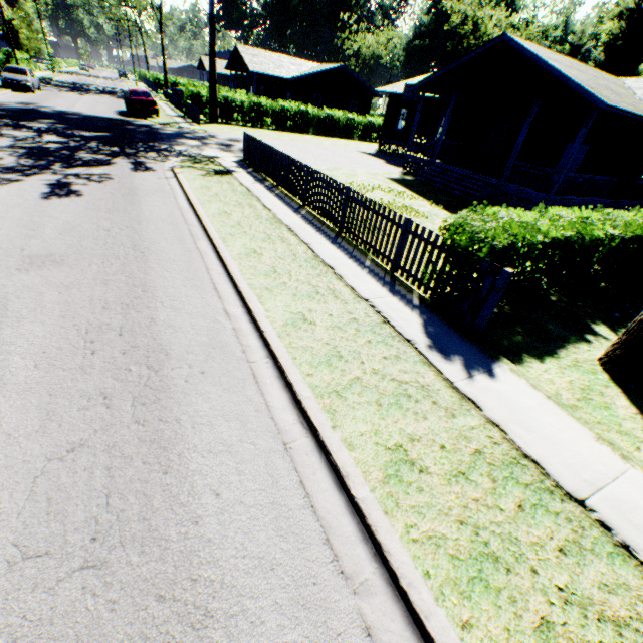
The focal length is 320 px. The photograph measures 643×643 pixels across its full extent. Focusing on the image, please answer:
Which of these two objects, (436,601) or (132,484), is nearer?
(436,601)

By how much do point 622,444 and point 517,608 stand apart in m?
2.98

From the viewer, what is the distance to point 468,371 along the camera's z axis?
15.6 feet

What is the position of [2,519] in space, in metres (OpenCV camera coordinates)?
(-2.49, 1.55, 2.51)

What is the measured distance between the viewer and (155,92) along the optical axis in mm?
51562

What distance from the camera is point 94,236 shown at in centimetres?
677

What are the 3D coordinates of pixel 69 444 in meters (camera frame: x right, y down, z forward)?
(-2.41, 1.18, 3.07)

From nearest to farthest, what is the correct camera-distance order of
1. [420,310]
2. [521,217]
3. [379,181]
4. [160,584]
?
[160,584]
[420,310]
[521,217]
[379,181]

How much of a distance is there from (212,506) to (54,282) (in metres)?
4.68

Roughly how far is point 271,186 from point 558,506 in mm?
12212

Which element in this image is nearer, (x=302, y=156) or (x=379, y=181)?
(x=379, y=181)

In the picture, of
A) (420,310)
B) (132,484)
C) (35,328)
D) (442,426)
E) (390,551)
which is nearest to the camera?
(390,551)

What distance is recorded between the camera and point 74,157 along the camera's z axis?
11.8 meters

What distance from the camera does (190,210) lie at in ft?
29.6

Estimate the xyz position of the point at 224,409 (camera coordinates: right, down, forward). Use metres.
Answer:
(-1.11, 1.01, 3.68)

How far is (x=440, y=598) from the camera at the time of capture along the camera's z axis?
2428 millimetres

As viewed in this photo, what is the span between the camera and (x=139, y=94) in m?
23.6

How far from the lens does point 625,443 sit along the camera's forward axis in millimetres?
4164

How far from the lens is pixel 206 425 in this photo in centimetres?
347

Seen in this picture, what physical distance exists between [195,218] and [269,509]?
7.77 m

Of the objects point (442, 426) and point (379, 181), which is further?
point (379, 181)

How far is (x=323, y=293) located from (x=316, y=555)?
4.15 meters

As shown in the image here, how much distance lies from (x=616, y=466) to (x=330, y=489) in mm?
3376
